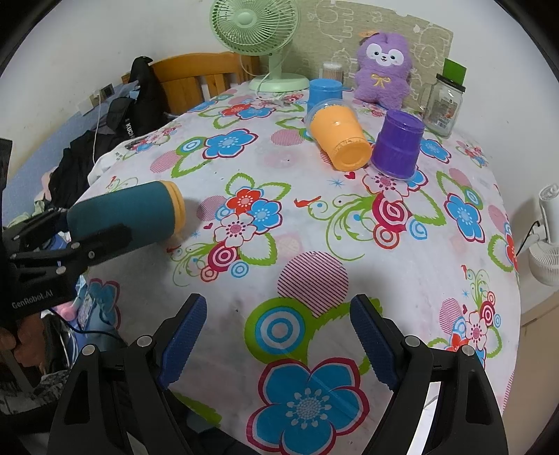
How far is the surface at <185, 306> from where the picture was taken?
A) 8.3 inches
B) 1.8 inches
C) 3.9 inches
D) 0.9 inches
Answer: C
How far is the floral table at pixel <314, 216> from me, looking through this camera?
A) 4.9 inches
B) 8.5 inches
Answer: B
Estimate the extra distance from the camera to the surface at <439, 130> compared with the surface at <346, 211>.
A) 2.5 inches
B) 4.3 inches
Answer: B
